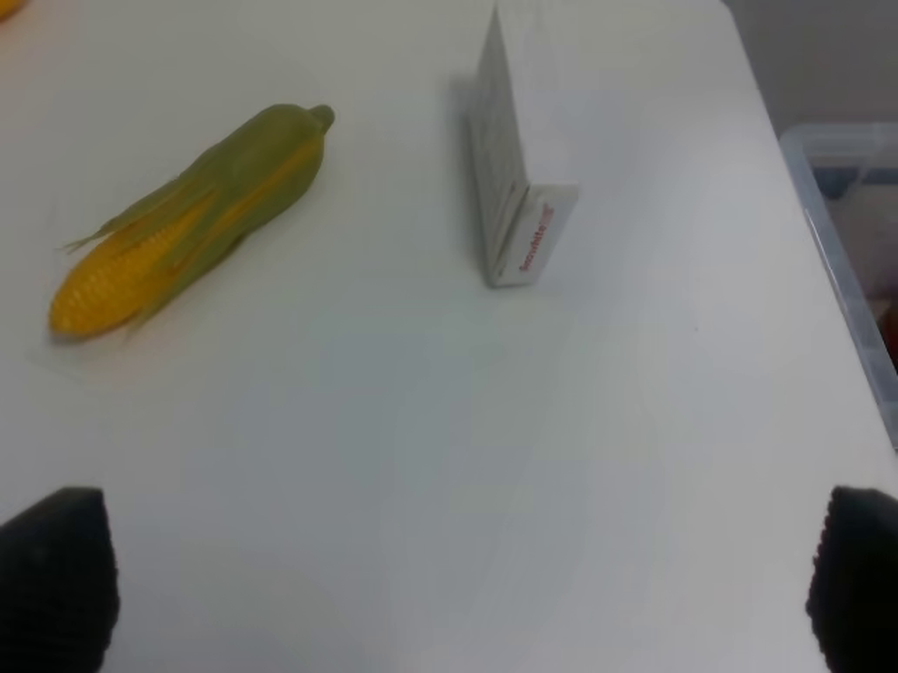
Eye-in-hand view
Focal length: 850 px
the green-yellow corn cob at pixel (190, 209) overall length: 19.5 centimetres
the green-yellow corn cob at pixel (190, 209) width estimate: 4.7 centimetres
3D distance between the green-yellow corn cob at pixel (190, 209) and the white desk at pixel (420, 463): 17.7 centimetres
